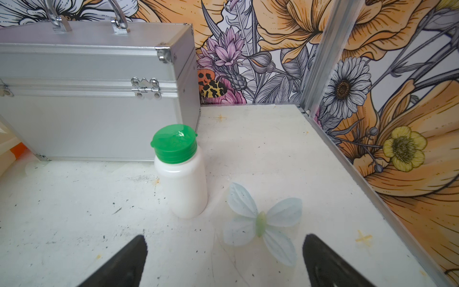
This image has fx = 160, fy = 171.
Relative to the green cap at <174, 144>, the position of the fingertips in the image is lower.
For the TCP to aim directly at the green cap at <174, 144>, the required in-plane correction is 44 mm to the left and 28 mm up.
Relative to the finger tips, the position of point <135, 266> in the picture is lower.
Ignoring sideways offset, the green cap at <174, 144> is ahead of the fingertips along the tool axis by 73 mm.
